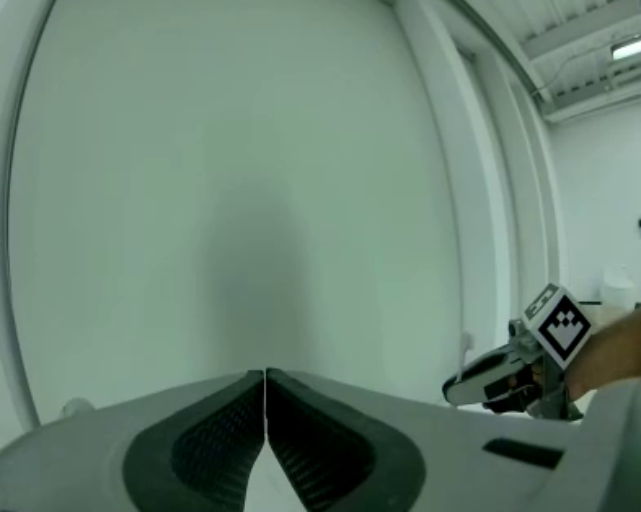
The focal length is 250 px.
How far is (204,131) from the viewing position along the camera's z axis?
0.507m

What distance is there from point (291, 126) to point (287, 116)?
0.032 m

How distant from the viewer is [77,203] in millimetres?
344

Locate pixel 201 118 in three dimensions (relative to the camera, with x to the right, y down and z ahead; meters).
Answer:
(-0.275, -0.343, 0.502)

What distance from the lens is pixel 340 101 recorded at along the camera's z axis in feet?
2.488

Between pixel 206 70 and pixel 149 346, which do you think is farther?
pixel 206 70

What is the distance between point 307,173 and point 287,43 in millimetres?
475

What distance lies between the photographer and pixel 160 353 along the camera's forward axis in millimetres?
440

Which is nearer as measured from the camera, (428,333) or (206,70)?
(206,70)

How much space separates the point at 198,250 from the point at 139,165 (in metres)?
0.237

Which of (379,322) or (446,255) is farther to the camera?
(446,255)

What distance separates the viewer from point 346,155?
2.471 ft

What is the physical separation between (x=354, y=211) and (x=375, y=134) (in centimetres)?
31.9

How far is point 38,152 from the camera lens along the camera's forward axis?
0.283 metres

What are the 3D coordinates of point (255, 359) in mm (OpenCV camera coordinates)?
(-150, 257, 565)

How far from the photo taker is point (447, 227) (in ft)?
3.526

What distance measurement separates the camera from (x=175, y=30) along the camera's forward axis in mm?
455

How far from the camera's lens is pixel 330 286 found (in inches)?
27.36

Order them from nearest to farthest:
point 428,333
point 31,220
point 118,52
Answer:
point 31,220 → point 118,52 → point 428,333

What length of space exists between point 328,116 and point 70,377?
983 millimetres

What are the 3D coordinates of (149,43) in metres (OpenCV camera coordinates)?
(-0.412, -0.577, 0.417)

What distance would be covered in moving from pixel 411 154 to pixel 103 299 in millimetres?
1111

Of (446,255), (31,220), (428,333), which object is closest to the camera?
(31,220)
